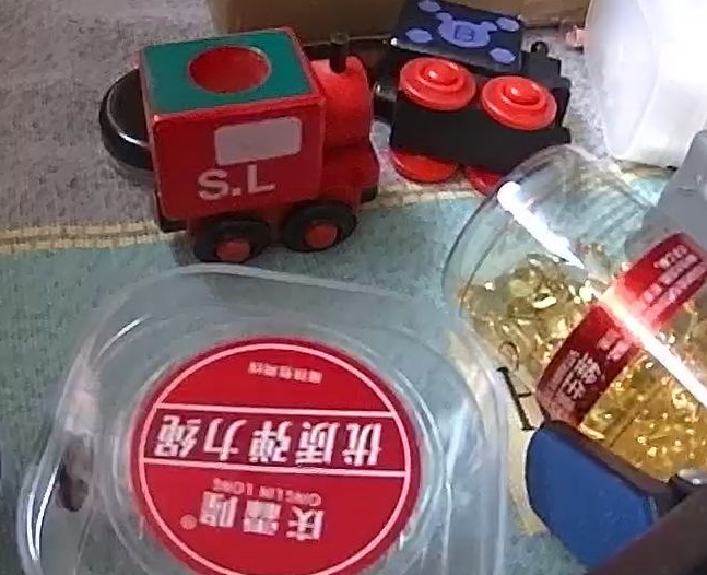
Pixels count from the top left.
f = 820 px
Q: What's the range from the camera to the surface at column 118, row 54? Report lengths in meters. Just the number.
A: 0.233
Q: Distance between the surface at column 118, row 54 and the surface at column 69, row 284 please
Report lengths in meters. Just the number.
A: 0.086
Q: What's the distance to the surface at column 569, row 66 from the camera position? Report lengths in meters. Just the number.
A: 0.256
